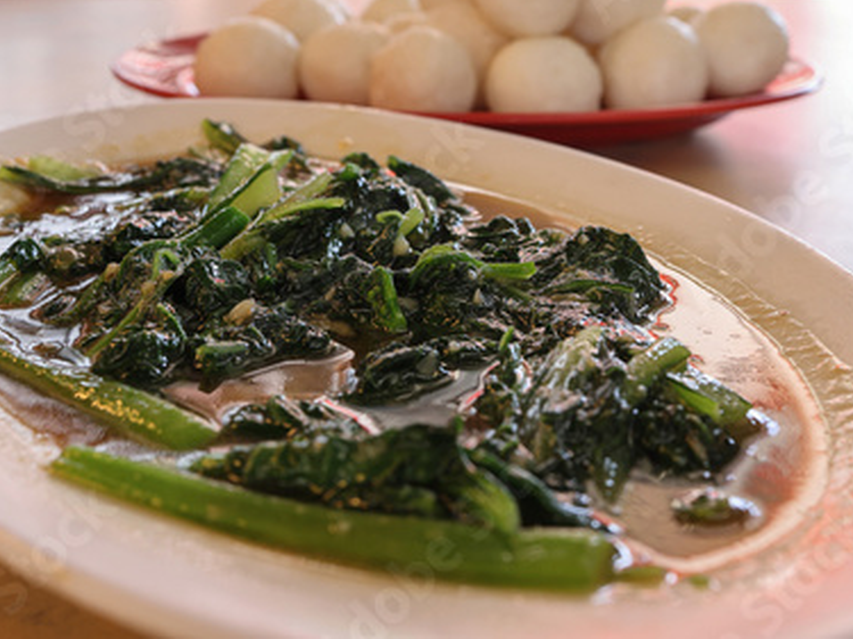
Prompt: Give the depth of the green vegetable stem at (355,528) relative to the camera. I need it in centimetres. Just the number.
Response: 28.9

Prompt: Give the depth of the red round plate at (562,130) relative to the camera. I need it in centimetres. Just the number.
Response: 51.9

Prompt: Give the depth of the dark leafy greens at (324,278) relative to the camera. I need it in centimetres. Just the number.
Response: 40.0

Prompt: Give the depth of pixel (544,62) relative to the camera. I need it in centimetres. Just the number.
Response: 52.1

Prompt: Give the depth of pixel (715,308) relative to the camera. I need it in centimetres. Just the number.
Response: 39.0

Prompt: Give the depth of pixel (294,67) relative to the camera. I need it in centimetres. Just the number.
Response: 56.5

